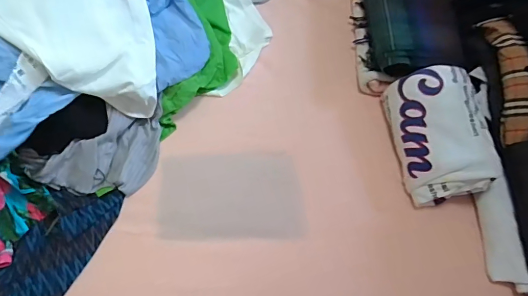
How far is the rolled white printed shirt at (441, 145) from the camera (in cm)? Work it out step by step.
Edges: (421, 69), (458, 196)
Actual size ≈ 24.8 cm
Apparent size = √((458 - 421)² + (196 - 69)²) = 132 px
Focal length ≈ 380 px
Distance = focal length · actual size / apparent size = 380 · 24.8 / 132 = 71.4 cm
